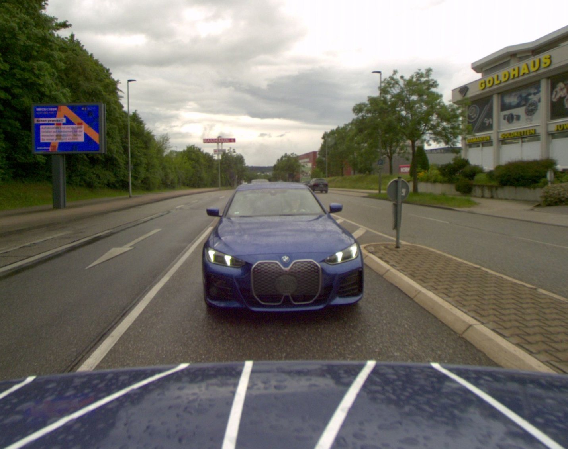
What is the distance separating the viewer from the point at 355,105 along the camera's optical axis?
84.1 feet

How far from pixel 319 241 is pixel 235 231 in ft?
3.82

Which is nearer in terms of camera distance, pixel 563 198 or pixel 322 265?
pixel 322 265

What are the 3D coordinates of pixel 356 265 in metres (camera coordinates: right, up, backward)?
(0.75, -0.42, -4.10)

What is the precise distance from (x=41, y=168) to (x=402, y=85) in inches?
1075

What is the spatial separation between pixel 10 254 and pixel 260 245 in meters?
7.70

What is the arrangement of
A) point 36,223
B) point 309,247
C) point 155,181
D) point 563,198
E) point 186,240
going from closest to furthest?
point 309,247 → point 186,240 → point 36,223 → point 563,198 → point 155,181

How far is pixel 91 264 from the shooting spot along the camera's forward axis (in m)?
7.33

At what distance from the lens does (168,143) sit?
55090 mm

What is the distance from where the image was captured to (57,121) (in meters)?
17.9

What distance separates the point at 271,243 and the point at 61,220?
1370 centimetres

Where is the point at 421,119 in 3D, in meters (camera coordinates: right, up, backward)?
(8.26, 6.50, -22.48)

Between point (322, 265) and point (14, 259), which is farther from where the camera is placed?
point (14, 259)

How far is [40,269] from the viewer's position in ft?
23.0

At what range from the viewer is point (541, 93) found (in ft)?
96.8

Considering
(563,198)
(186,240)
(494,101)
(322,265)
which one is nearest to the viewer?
(322,265)

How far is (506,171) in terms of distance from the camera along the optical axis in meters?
25.5

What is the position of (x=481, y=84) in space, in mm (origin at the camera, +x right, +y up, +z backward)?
(18525, 13475, -35076)

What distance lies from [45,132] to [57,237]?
10.5m

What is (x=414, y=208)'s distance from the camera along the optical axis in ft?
64.3

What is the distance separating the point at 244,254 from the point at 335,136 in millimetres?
72574

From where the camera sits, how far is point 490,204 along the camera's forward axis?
20495 mm

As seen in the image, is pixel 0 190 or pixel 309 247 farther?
pixel 0 190
